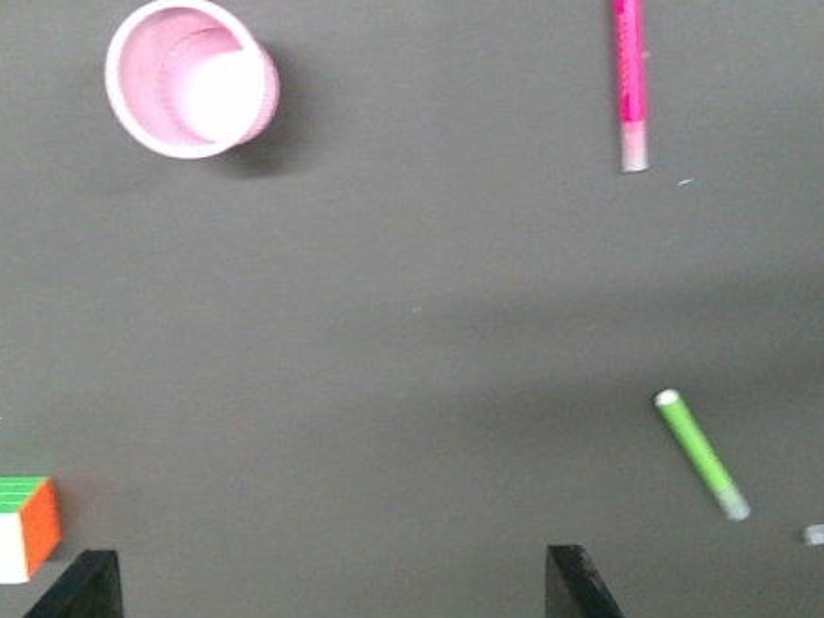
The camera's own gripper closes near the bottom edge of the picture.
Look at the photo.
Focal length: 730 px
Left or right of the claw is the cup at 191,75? left
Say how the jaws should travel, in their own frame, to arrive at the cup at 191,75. left: 12.5 cm, up: 20.4 cm, forward: 36.6 cm
